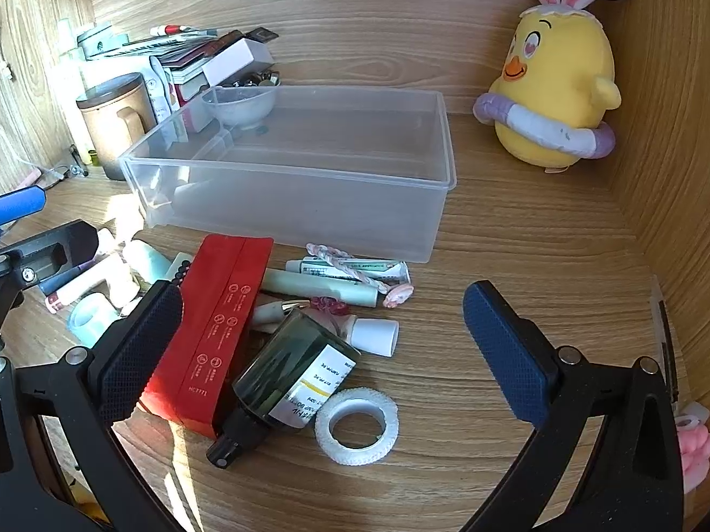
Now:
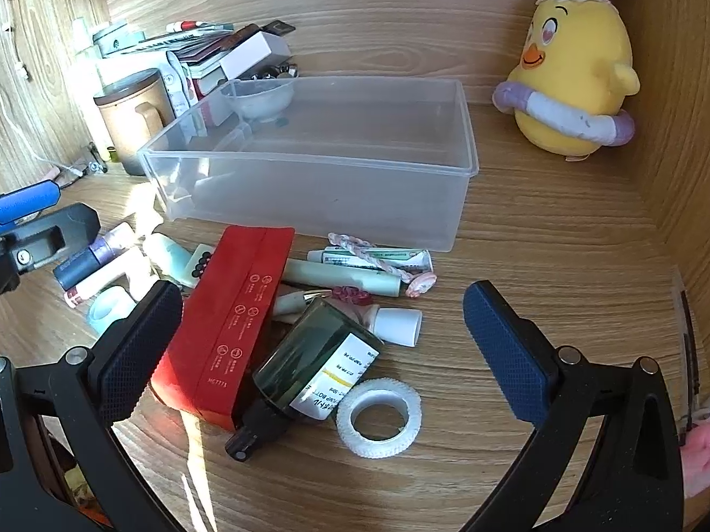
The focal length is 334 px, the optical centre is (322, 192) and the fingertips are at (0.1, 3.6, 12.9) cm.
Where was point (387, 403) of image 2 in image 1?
[365, 411]
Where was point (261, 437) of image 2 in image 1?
[241, 444]
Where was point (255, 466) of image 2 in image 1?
[237, 473]
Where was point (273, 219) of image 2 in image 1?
[252, 228]
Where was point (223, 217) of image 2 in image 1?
[202, 225]
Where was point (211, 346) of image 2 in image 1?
[191, 355]
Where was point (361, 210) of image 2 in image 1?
[340, 220]
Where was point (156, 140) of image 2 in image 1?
[138, 146]
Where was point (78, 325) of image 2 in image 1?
[59, 331]
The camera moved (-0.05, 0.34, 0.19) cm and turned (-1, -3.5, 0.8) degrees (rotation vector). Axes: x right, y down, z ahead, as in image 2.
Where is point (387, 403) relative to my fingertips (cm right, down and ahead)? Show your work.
Same point in image 1: (365, 411)
Lens distortion: too large to triangulate
Depth by eye: about 14.3 cm
Right of the camera: about 3.3 cm
Down from the camera: about 10.7 cm
From the fingertips = (right, down, depth) - fingertips = (3.3, 10.7, 14.3) - (0.1, 3.6, 12.9) = (3.2, 7.1, 1.4) cm
Is that point where the fingertips would close? no
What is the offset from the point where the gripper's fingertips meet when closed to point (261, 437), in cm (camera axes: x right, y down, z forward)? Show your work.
Same point in image 1: (241, 444)
Lens distortion: too large to triangulate
Depth by eye: about 11.7 cm
Right of the camera: about -2.7 cm
Down from the camera: about 10.8 cm
From the fingertips = (right, down, depth) - fingertips = (-2.7, 10.8, 11.7) - (0.1, 3.6, 12.9) = (-2.8, 7.2, -1.2) cm
Is that point where the fingertips would close? no
